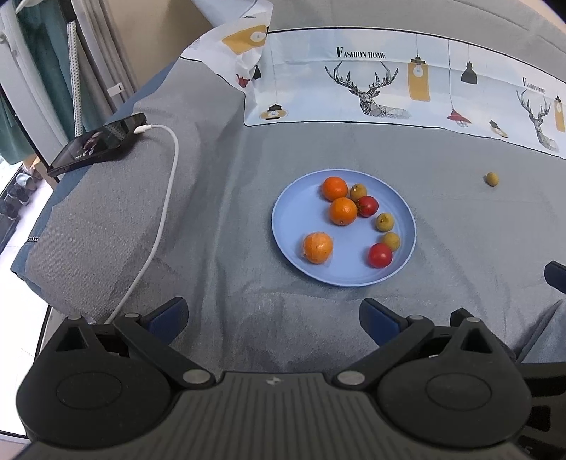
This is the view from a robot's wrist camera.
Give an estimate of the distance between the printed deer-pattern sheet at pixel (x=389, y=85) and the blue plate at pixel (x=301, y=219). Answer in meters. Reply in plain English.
The direct distance between the printed deer-pattern sheet at pixel (x=389, y=85) and the blue plate at pixel (x=301, y=219) works out to 0.487 meters.

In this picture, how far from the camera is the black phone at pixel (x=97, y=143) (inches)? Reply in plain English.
The black phone at pixel (x=97, y=143) lies at roughly 9.8 inches from the camera.

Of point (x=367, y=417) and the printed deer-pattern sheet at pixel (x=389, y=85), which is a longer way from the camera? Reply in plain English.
Out of point (x=367, y=417) and the printed deer-pattern sheet at pixel (x=389, y=85), the one further from the camera is the printed deer-pattern sheet at pixel (x=389, y=85).

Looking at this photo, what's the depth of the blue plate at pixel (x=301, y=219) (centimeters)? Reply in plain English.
The blue plate at pixel (x=301, y=219) appears at a camera distance of 36.6 centimeters.

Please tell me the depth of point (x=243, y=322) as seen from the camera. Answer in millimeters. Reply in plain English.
Point (x=243, y=322) lies at roughly 293 millimeters from the camera.

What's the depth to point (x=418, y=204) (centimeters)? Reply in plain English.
Looking through the camera, point (x=418, y=204) is about 37.4 centimeters away.

